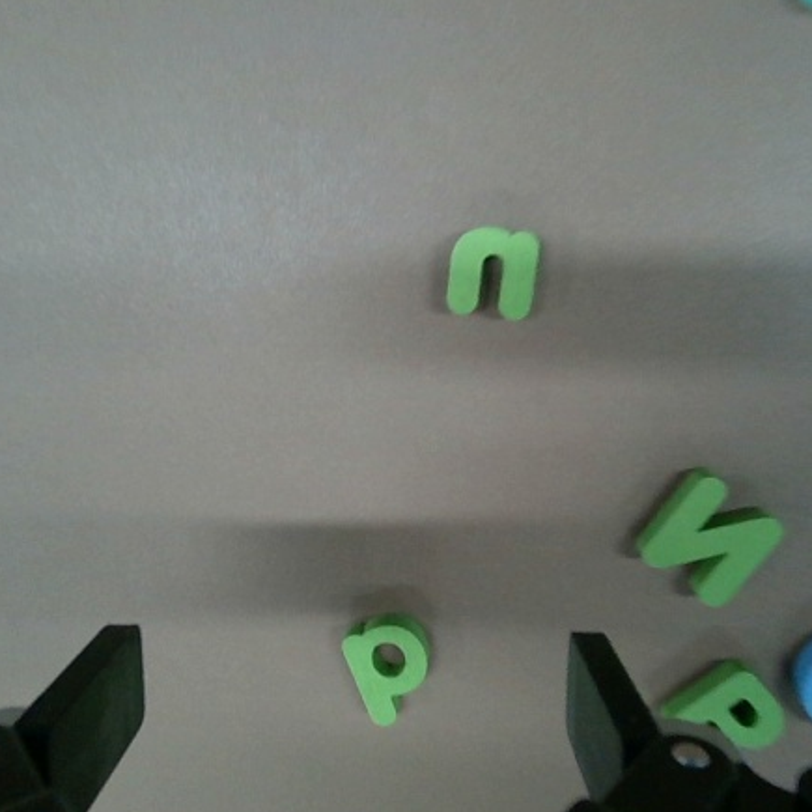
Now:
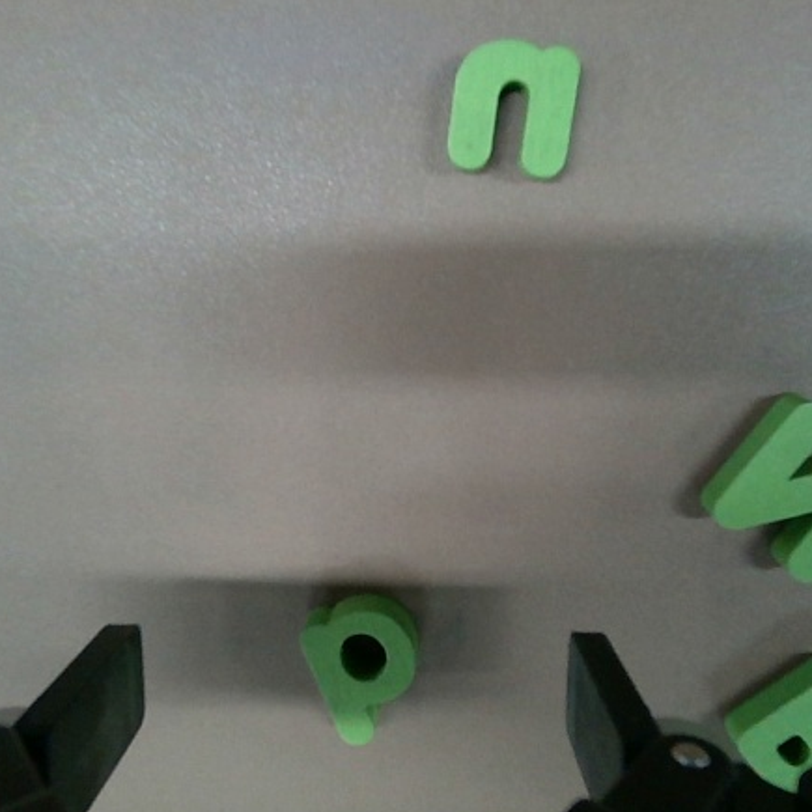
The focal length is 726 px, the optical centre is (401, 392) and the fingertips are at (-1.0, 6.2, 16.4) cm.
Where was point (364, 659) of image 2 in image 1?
[389, 661]
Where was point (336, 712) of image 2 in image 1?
[368, 699]
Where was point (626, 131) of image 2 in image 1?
[572, 288]
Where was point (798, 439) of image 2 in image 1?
[702, 503]
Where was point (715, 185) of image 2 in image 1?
[639, 325]
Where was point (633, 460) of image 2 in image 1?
[587, 516]
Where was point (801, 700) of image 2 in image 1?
[713, 694]
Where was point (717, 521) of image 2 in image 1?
[647, 562]
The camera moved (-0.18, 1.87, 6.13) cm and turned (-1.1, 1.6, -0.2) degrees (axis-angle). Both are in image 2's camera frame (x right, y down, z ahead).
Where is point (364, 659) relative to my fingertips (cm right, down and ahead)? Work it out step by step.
Same point in image 1: (389, 661)
Lens distortion: small, but the point shifts too little to triangulate reliably
Depth by eye ≈ 16.8 cm
Right of the camera = (x - centre x) × depth / focal length = (364 - 401) × 16.8 / 726 = -0.9 cm
Down from the camera = (y - centre y) × depth / focal length = (659 - 392) × 16.8 / 726 = 6.2 cm
Offset = (right, down, depth) - fingertips = (-0.9, 6.2, 16.8) - (-1.0, 6.2, 16.4) = (0.1, 0.0, 0.4) cm
Would closing now pinch that exact spot? yes
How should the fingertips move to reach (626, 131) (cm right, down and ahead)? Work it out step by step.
Same point in image 1: (572, 288)
Lens distortion: small
Without the rotation = (572, 288) rotated by (1.1, -1.6, 0.2) degrees = (552, 275)
Shift in y = 275 - 131 = 144 px
Pixels from centre = 275 - 392 = -117 px
Depth = (focal length × move down - pixels from centre × move ahead) / shift = (726 × 1.87 - (-117) × 6.13) / 144 = (1357.62 - (-717.21)) / 144 = 2074.83 / 144 = 14.4 cm
Right of the camera = (x - centre x) × depth / focal length = (626 - 401) × 14.4 / 726 = 4.5 cm
Down from the camera = (y - centre y) × depth / focal length = (131 - 392) × 14.4 / 726 = -5.2 cm
Offset = (right, down, depth) - fingertips = (4.5, -5.2, 14.4) - (-1.0, 6.2, 16.4) = (5.5, -11.4, -2.0) cm
Would closing now pinch that exact spot? no
